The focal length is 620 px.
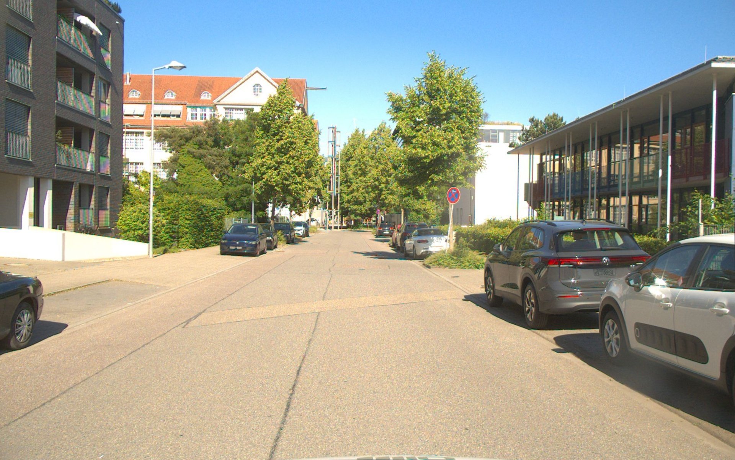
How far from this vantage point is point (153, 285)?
15.4 meters

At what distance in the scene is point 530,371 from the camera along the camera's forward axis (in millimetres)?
6766

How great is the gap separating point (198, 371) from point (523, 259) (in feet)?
19.0

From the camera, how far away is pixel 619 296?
278 inches

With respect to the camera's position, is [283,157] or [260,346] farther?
[283,157]

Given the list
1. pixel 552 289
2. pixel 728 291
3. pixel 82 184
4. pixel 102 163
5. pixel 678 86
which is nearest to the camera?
pixel 728 291

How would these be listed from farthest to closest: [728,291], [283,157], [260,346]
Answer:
[283,157] → [260,346] → [728,291]

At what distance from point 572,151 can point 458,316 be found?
94.7 ft

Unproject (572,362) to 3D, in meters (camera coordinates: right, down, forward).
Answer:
(2.37, 1.54, 7.34)

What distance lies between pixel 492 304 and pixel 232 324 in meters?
5.41

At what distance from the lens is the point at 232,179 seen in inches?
2282

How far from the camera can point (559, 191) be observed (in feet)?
134

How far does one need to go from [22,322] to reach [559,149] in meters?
41.9

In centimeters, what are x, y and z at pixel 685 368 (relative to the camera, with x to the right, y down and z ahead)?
(290, 126, 575)

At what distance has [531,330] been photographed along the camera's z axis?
31.7 ft

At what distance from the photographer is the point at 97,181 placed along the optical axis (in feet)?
113

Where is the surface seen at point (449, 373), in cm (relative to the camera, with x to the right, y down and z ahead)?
(81, 149, 655)

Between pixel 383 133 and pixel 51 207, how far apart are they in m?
53.5

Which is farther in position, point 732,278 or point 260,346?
point 260,346

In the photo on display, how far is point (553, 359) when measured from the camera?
7387 mm

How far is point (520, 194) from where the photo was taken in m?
58.6

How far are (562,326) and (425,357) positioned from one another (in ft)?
10.3
